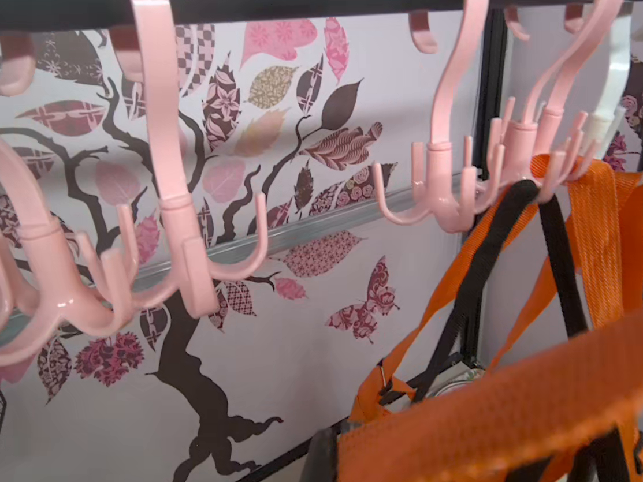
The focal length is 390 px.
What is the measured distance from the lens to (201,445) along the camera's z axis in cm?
69.2

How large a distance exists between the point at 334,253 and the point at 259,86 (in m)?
0.30

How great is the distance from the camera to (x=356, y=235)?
72.4cm

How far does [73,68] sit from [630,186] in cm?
53.0

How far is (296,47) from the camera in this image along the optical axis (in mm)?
538

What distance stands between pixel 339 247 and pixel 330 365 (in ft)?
0.79

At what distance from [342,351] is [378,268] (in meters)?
0.18

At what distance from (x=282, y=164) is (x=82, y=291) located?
1.534 ft

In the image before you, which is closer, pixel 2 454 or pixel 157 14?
pixel 157 14

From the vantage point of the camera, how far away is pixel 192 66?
483 millimetres

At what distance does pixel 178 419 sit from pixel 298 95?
0.53 m

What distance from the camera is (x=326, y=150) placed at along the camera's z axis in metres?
0.62

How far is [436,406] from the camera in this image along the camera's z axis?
8.7 cm

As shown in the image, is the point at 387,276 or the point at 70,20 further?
the point at 387,276

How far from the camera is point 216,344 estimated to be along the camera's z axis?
649 mm

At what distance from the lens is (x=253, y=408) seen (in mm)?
725

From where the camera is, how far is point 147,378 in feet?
1.98

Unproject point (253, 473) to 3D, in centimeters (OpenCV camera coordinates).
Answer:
(-12.9, 41.7, 75.6)

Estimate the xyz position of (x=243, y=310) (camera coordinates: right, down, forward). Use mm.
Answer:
(-129, 108, 655)

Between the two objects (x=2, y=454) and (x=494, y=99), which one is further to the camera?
(x=494, y=99)

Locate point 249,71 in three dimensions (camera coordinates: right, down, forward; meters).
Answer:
(-0.095, -0.213, 0.519)

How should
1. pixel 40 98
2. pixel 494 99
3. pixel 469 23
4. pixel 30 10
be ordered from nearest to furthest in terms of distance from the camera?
pixel 30 10, pixel 469 23, pixel 40 98, pixel 494 99

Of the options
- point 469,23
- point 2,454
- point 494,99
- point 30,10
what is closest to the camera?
point 30,10
